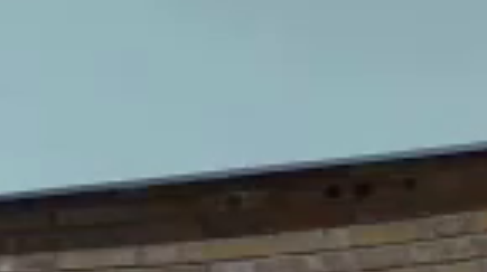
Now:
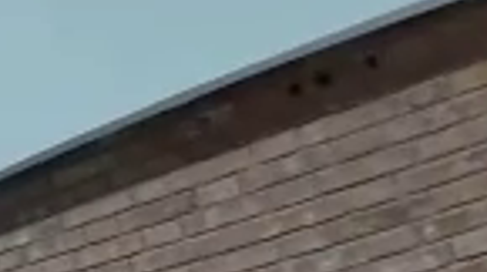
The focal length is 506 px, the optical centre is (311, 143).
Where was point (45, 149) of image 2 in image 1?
[67, 186]
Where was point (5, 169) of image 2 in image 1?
[14, 193]
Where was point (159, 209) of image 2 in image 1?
out of view
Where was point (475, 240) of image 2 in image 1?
out of view
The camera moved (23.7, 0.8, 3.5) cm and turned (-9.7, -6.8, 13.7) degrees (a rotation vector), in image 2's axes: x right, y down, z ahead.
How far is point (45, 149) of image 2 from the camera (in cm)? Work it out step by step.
Match in image 1: (67, 186)
Lens distortion: too large to triangulate
Estimated depth ≈ 118.8 cm
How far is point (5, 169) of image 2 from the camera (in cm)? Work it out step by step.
Match in image 1: (14, 193)
Lens distortion: too large to triangulate
Estimated depth ≈ 123.3 cm
